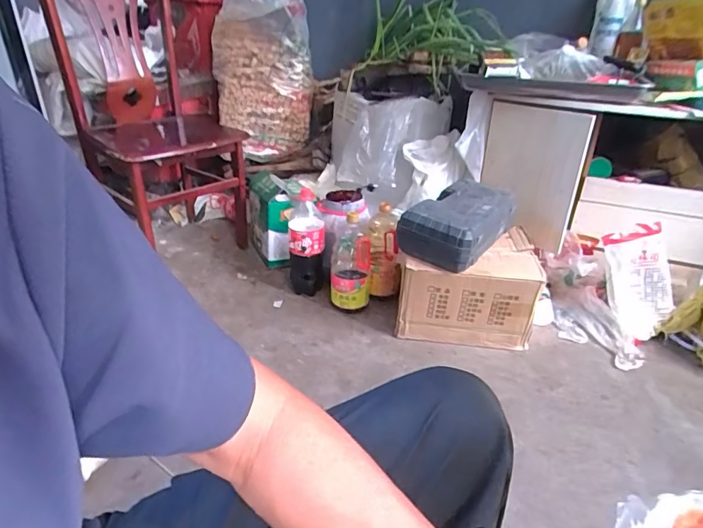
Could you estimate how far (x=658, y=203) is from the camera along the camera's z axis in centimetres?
123.3

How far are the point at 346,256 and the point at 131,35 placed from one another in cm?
95.1

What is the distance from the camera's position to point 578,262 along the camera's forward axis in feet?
4.000

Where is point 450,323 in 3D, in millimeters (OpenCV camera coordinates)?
(249, 150, 1162)

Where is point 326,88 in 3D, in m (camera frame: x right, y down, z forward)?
(-0.091, -0.635, 1.674)

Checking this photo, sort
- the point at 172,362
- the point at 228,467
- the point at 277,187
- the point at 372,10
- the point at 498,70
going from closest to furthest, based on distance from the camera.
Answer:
the point at 172,362 < the point at 228,467 < the point at 498,70 < the point at 277,187 < the point at 372,10

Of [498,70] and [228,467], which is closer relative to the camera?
[228,467]

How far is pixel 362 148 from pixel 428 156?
0.231 metres

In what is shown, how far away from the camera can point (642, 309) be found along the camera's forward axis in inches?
47.02

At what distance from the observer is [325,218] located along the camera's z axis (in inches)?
53.38

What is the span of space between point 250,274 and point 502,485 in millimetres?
1248

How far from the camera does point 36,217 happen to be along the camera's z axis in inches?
6.52

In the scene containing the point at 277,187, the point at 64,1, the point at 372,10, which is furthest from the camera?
the point at 64,1

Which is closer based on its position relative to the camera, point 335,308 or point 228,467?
point 228,467

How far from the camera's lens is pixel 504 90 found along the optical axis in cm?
123.4

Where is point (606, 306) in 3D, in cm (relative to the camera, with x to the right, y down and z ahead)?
(67.5, 11.3, 122.5)

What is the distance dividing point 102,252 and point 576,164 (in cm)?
121.8

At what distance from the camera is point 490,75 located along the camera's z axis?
1204mm

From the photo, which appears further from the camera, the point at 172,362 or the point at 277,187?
the point at 277,187

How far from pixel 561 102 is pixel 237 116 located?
1.035 metres

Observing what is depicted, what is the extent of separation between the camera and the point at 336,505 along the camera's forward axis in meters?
0.295

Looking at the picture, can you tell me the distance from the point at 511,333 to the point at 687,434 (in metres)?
0.393

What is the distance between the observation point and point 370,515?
29.8 centimetres
